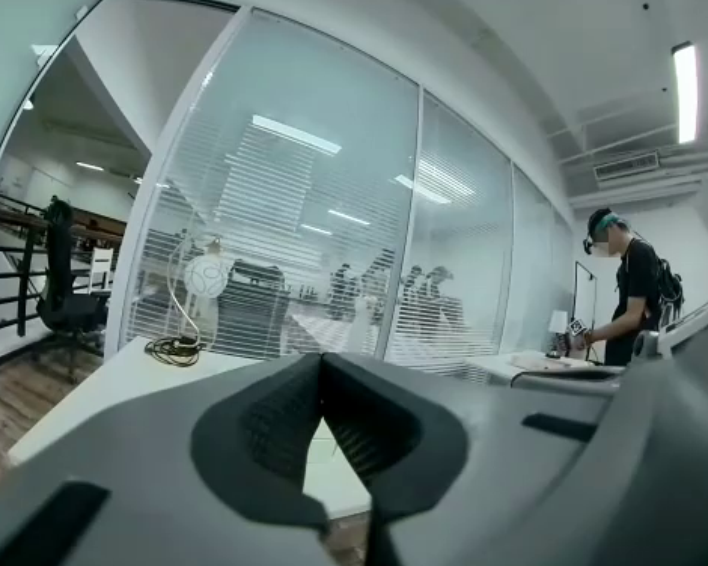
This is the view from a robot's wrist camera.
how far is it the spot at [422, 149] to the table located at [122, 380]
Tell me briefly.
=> Just about 147.8 centimetres.
